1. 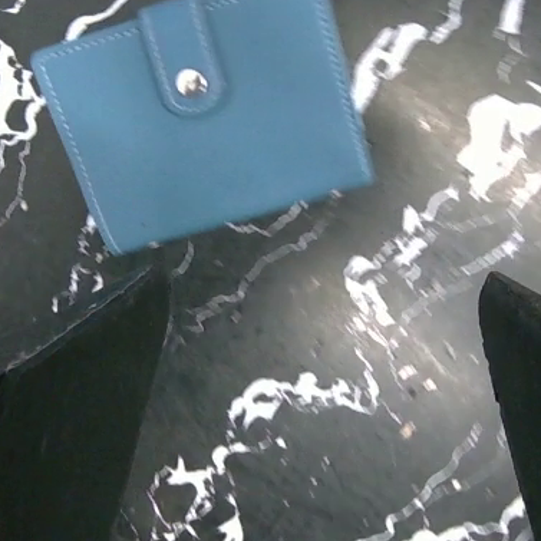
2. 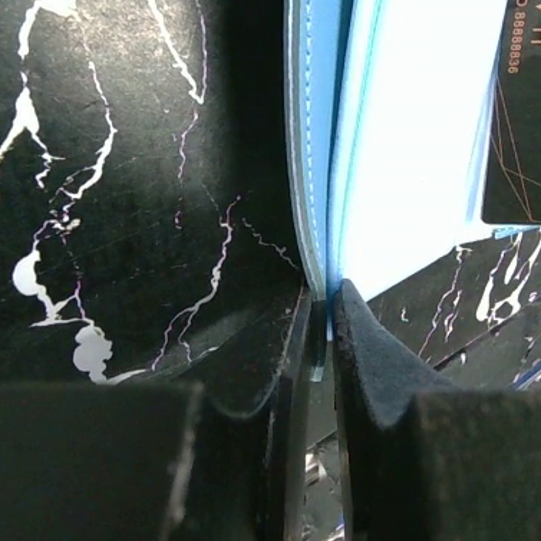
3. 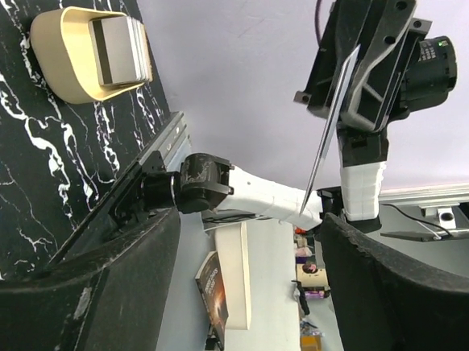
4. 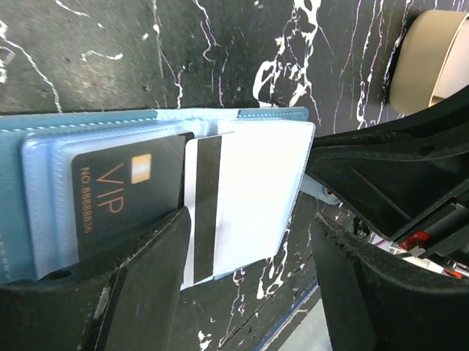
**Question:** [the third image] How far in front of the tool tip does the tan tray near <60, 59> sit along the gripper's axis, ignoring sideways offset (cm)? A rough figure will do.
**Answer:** 22

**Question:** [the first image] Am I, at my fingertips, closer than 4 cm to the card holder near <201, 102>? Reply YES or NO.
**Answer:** NO

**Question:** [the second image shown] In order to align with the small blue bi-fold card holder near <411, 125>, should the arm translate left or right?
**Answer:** right

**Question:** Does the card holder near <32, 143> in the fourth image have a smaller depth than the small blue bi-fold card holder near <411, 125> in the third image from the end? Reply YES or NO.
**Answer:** YES

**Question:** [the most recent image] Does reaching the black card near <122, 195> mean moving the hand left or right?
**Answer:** left

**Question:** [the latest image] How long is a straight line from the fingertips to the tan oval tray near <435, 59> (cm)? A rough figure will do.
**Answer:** 24

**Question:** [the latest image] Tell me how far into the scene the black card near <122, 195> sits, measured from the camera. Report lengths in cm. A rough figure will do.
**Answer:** 12

